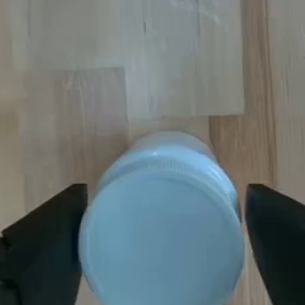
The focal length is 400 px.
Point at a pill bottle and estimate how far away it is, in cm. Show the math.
Pixel: (162, 244)
Endpoints: (80, 229), (241, 229)
Size in the image = 241 - 80 = 161 px
Real size ≈ 3.4 cm
Distance = focal length × real size / size in the image = 400 × 3.4 / 161 = 8.4 cm
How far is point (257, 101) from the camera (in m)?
0.15
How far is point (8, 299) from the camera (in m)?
0.06
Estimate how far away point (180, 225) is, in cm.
8.2
